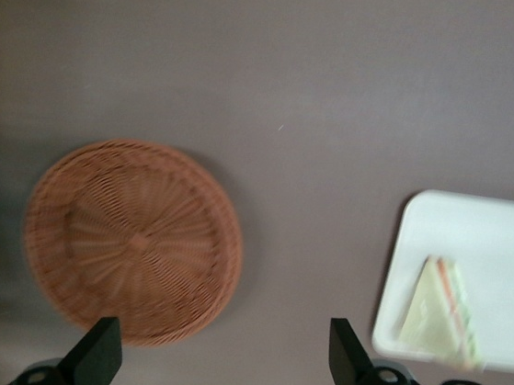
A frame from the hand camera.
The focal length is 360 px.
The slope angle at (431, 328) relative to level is 27 deg.
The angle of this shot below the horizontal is 79 deg.
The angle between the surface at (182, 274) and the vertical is 89 deg.
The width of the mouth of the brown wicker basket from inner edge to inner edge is 272 mm.
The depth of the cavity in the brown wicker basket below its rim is 45 mm.
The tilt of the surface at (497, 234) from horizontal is 0 deg.
